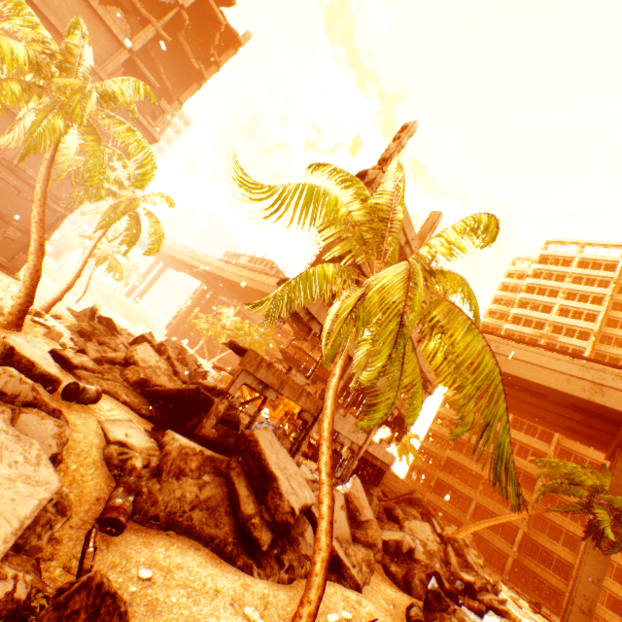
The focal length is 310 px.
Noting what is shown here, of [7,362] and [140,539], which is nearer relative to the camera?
[140,539]

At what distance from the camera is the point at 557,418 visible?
1185 inches

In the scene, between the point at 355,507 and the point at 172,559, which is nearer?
the point at 172,559

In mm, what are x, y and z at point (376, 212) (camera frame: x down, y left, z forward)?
(-1859, -1236, 5859)

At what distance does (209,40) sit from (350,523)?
40447 millimetres

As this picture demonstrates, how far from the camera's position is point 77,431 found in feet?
24.7

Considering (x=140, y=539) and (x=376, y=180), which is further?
(x=376, y=180)

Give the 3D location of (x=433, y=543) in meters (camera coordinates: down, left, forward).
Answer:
(11.15, -5.89, 14.90)

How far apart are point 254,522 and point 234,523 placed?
56 cm

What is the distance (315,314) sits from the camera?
11.7 metres

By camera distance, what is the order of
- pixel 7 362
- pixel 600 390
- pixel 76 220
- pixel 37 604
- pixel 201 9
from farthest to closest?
pixel 76 220 > pixel 201 9 > pixel 600 390 > pixel 7 362 > pixel 37 604

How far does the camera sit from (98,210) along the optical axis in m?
22.0

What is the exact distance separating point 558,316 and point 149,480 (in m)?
54.4

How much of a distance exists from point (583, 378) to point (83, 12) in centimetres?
4611

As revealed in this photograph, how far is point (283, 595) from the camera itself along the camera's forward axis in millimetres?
6797

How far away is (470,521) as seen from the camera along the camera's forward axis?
3684cm

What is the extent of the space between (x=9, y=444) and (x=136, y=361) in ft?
29.5

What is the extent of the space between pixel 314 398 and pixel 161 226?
16.3m

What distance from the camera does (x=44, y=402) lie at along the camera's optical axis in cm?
661

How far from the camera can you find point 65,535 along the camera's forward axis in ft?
17.6

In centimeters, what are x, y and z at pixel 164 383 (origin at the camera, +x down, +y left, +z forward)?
(314, 635, 1349)

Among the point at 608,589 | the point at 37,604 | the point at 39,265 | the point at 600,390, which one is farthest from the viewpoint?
the point at 608,589

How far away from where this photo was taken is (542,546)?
120 feet
